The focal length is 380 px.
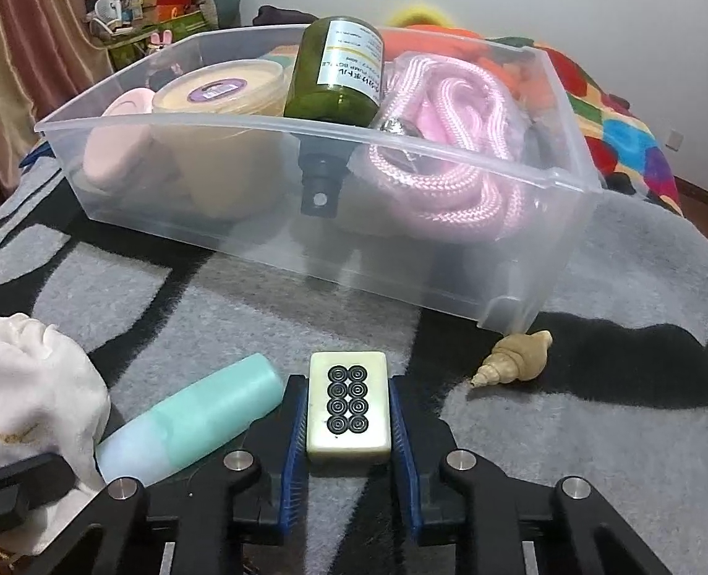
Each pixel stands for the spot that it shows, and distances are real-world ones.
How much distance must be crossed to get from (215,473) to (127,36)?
1914 mm

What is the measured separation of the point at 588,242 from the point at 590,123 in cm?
51.9

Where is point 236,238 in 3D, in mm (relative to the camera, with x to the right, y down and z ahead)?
(-51, -21, 160)

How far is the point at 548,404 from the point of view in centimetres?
12.4

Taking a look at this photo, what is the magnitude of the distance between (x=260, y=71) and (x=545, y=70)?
0.14m

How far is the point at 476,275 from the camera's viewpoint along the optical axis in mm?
126

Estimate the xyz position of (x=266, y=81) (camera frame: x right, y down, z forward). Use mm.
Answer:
(-39, -94, 154)

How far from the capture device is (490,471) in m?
0.07

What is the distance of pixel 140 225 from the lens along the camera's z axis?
0.589ft

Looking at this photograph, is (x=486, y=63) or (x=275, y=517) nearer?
(x=275, y=517)

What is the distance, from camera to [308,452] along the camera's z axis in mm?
102

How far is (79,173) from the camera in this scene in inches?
6.41

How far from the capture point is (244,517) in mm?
63

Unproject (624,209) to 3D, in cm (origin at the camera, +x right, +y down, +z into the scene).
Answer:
(15.4, -4.5, 17.5)

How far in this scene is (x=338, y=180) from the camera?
0.12 metres

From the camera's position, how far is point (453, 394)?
0.13m

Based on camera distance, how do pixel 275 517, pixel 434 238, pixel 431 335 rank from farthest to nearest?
pixel 431 335
pixel 434 238
pixel 275 517

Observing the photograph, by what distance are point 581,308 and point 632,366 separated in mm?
37

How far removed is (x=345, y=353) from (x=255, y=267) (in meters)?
0.07

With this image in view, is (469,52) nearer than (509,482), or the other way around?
(509,482)

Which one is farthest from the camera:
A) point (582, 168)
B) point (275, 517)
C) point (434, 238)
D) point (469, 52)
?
point (469, 52)

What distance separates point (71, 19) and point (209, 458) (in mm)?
2032

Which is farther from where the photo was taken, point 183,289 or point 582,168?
point 183,289
